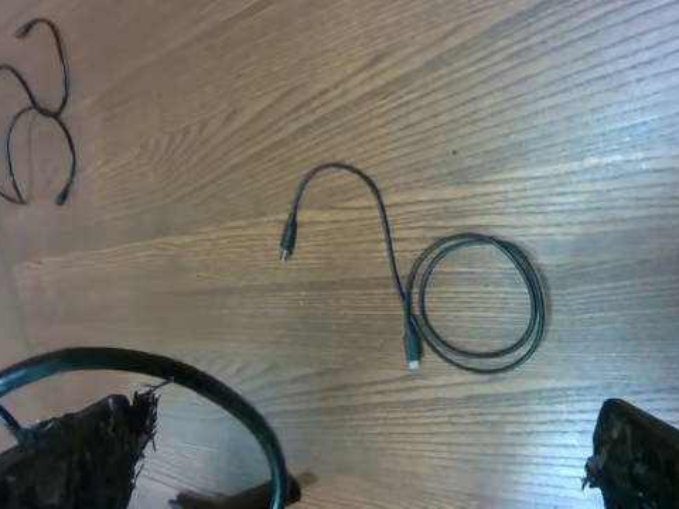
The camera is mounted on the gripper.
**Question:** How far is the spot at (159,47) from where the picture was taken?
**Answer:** The spot at (159,47) sits about 55.5 centimetres away.

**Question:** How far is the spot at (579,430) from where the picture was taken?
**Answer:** The spot at (579,430) sits about 33.7 centimetres away.

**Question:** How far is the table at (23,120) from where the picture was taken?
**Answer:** The table at (23,120) sits about 78.0 centimetres away.

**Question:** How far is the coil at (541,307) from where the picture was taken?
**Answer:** The coil at (541,307) sits about 33.6 centimetres away.

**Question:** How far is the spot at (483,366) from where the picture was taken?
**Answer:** The spot at (483,366) sits about 37.6 centimetres away.

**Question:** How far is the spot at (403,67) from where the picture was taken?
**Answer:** The spot at (403,67) sits about 37.7 centimetres away.

